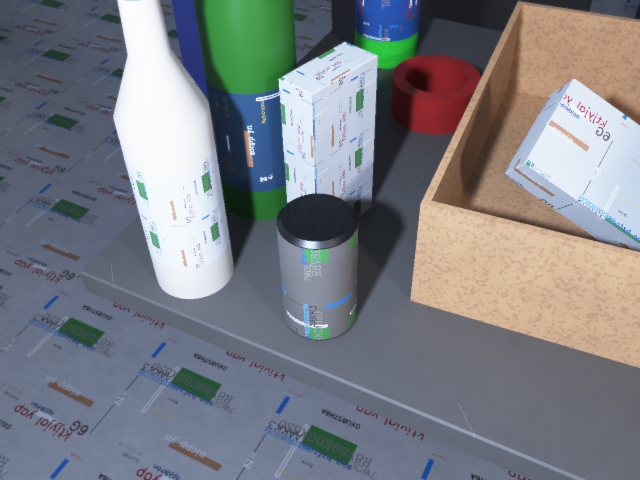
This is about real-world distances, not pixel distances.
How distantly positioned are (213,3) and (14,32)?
2.194 metres

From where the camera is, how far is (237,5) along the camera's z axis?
0.570 m

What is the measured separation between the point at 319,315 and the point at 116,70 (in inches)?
74.39

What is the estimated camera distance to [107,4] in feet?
8.529

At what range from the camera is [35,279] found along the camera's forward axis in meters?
1.577

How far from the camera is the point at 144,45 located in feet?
1.633

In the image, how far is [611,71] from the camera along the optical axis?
2.731 ft

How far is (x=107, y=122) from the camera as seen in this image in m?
2.030

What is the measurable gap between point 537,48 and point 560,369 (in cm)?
43.9

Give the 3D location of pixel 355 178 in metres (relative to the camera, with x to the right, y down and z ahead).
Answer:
(0.036, -0.062, 0.691)

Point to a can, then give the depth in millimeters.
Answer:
(318, 265), 545 millimeters

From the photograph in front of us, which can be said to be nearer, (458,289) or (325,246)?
(325,246)

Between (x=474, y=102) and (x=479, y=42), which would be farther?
(x=479, y=42)

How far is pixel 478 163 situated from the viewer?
0.792m

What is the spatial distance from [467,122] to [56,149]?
1569mm

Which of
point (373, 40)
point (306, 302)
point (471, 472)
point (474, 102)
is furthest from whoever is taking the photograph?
point (471, 472)

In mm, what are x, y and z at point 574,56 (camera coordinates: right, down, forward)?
(310, -223, 838)

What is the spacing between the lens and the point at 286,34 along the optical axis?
1.992 feet
